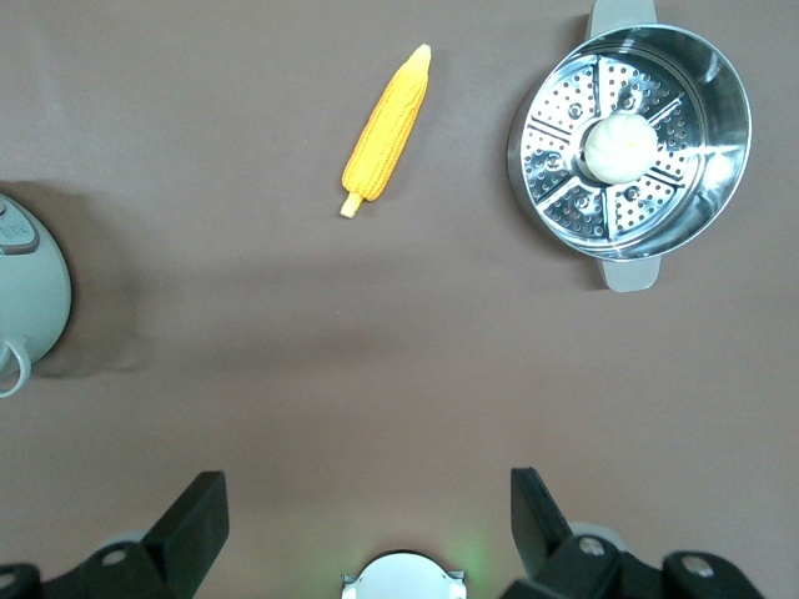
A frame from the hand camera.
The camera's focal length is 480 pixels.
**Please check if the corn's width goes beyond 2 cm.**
Yes.

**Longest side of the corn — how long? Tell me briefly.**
Somewhere around 20.9 cm.

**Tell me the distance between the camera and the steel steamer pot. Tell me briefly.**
It's about 51.3 cm away.

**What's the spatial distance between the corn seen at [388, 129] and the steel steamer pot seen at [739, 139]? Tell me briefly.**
Close to 37.8 cm.

